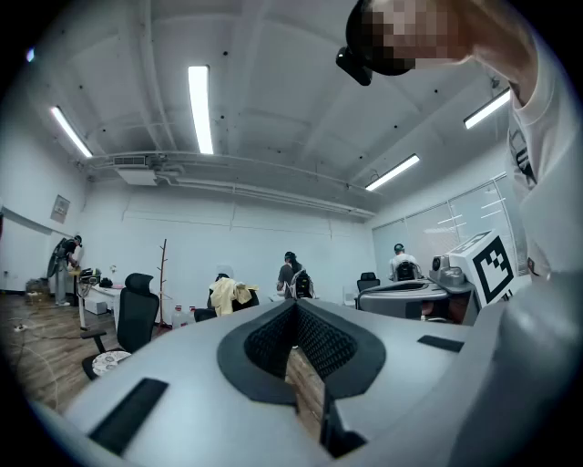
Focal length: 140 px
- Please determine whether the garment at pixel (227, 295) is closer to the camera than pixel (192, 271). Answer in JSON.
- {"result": true}
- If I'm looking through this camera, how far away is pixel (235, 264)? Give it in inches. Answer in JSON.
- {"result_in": 98.0}
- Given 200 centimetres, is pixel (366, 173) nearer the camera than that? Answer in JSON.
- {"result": false}
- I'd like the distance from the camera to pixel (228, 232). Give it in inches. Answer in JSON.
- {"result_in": 102.7}
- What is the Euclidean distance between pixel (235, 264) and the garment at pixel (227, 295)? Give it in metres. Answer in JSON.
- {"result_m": 2.000}
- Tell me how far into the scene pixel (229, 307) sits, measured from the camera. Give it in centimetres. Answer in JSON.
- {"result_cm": 62.6}
